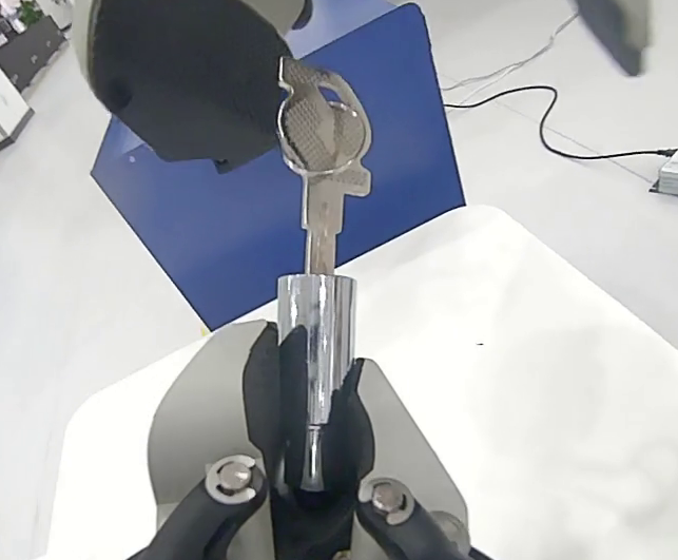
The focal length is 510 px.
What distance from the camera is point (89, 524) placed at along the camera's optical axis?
18.17 inches

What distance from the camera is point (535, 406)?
15.72 inches

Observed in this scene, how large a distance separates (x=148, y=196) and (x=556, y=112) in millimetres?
1782

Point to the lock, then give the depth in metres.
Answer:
(317, 310), 0.122 metres

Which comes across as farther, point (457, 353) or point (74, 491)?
point (74, 491)

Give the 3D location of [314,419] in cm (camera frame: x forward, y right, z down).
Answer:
(11.5, -0.6, 3.2)

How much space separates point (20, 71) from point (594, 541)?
311.02 inches

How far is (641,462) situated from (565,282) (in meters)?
0.198

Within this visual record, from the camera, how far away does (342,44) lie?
1.931 feet

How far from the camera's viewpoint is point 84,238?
279.4 centimetres

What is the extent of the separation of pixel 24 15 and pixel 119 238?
5.242 meters

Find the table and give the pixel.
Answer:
(617, 437)

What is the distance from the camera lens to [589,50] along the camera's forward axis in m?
2.244

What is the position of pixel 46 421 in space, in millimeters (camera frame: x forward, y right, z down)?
(1673, -1039, 490)

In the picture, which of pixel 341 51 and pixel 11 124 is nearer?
pixel 341 51

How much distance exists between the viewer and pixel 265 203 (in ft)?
2.135

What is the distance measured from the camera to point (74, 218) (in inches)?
122.57

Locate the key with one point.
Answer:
[322,151]

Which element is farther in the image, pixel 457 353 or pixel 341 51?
pixel 341 51

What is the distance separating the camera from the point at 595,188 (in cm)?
157.3
